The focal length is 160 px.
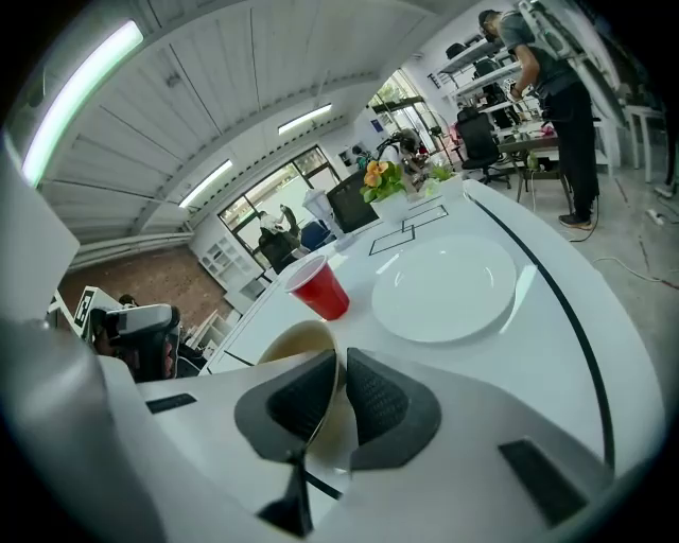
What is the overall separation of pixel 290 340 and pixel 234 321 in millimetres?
4184

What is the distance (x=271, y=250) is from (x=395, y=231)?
7.430 ft

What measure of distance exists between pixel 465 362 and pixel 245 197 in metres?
4.675

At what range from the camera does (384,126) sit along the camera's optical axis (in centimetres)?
389.5

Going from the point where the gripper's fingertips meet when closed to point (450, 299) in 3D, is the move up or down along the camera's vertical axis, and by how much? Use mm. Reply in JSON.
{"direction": "up", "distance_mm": 27}

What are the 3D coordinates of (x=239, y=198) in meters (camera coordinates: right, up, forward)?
(-2.565, 1.864, 3.486)

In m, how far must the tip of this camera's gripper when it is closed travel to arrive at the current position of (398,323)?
0.075

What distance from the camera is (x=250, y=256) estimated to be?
3795mm

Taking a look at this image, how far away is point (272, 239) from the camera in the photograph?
7.418ft

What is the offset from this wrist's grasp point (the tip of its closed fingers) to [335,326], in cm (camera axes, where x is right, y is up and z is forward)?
(0.1, -2.1, 10.6)

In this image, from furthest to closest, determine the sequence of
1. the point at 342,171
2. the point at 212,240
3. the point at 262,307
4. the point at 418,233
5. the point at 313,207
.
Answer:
the point at 342,171
the point at 212,240
the point at 262,307
the point at 313,207
the point at 418,233

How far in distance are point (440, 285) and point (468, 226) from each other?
125mm

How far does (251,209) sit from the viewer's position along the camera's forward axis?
11.974 feet

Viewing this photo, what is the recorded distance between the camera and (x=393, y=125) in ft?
12.899

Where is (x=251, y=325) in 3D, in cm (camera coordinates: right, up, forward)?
(-25.8, -15.6, 42.4)

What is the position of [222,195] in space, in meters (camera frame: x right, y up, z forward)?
(-2.932, 1.903, 3.246)

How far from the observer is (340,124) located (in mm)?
3583

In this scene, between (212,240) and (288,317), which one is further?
(212,240)

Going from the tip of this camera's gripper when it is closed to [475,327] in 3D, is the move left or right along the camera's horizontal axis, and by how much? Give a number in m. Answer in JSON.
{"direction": "right", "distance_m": 0.109}

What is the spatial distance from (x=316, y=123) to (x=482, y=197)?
4.738 m

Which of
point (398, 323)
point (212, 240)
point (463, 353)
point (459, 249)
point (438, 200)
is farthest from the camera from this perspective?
point (212, 240)

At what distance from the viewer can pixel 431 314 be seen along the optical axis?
0.436 ft

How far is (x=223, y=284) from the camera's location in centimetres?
364.4

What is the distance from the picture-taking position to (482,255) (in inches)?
5.47

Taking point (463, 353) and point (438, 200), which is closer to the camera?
point (463, 353)

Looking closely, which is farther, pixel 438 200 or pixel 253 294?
pixel 253 294

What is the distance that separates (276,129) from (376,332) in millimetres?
3956
